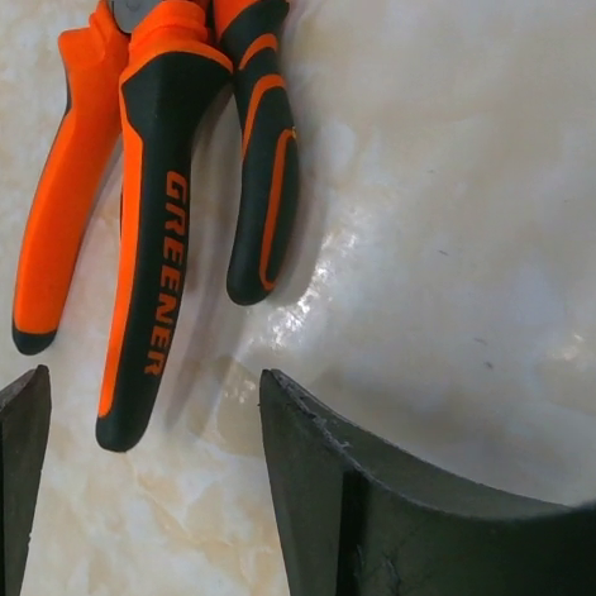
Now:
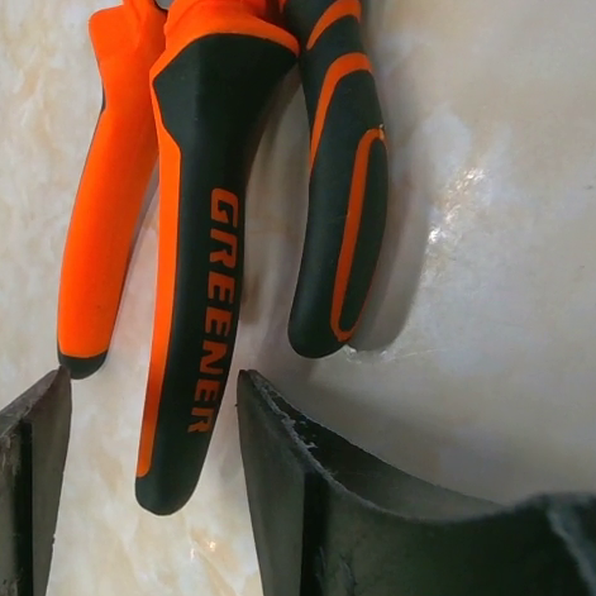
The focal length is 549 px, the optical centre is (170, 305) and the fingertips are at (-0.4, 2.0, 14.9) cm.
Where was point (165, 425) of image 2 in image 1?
[124, 368]
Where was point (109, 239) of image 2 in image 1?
[66, 227]
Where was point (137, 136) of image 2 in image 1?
[96, 135]
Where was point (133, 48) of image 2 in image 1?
[98, 61]
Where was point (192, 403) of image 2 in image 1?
[149, 347]
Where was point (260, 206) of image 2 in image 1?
[199, 193]
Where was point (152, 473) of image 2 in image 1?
[113, 411]
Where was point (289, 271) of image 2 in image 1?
[222, 246]
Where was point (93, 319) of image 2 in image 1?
[48, 298]
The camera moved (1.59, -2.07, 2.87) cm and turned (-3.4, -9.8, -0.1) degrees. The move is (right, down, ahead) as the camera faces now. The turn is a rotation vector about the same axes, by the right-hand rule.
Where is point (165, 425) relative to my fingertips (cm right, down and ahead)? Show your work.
Match in image 1: (124, 368)
Lens distortion: small
With the camera's turn undone = (124, 368) rotated by (3.4, 9.8, 0.1) degrees = (218, 335)
Shift in y = 335 - 425 = -90 px
Pixels from centre = 335 - 305 = 30 px
Depth = (focal length * move down - pixels from centre * move ahead) / shift = (549 * (-2.07) - 30 * 2.87) / (-90) = (-1136.43 - 86.1) / (-90) = -1222.53 / (-90) = 13.6 cm
Right of the camera = (x - centre x) * depth / focal length = (165 - 170) * 13.6 / 549 = -0.1 cm
Down from the camera = (y - centre y) * depth / focal length = (425 - 305) * 13.6 / 549 = 3.0 cm
Offset = (right, down, depth) - fingertips = (-0.1, 3.0, 13.6) - (-0.4, 2.0, 14.9) = (0.3, 1.0, -1.3) cm
Would the fingertips close on that exact spot? yes
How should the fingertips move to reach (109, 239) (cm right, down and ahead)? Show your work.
Match in image 1: (66, 227)
Lens distortion: small
With the camera's turn undone = (66, 227) rotated by (3.4, 9.8, 0.1) degrees = (161, 195)
Shift in x = 161 - 109 = 52 px
Pixels from centre = 161 - 170 = -9 px
Depth = (focal length * move right - pixels from centre * move ahead) / shift = (549 * 1.59 - (-9) * 2.87) / 52 = (872.91 - (-25.83)) / 52 = 898.74 / 52 = 17.3 cm
Right of the camera = (x - centre x) * depth / focal length = (109 - 170) * 17.3 / 549 = -1.9 cm
Down from the camera = (y - centre y) * depth / focal length = (239 - 305) * 17.3 / 549 = -2.1 cm
Offset = (right, down, depth) - fingertips = (-1.9, -2.1, 17.3) - (-0.4, 2.0, 14.9) = (-1.5, -4.1, 2.4) cm
Would the fingertips close on that exact spot? no
